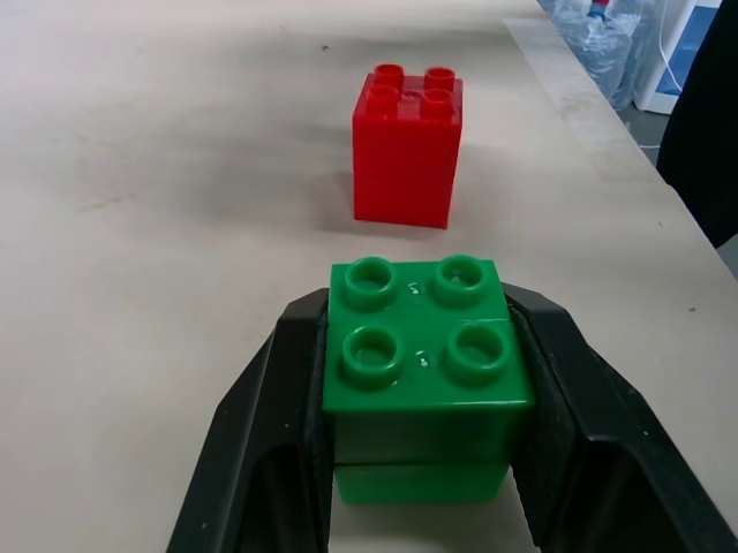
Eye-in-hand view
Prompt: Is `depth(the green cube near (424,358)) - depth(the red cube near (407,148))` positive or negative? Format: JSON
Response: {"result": "negative"}

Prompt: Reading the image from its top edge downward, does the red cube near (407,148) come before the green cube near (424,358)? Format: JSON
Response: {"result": "yes"}

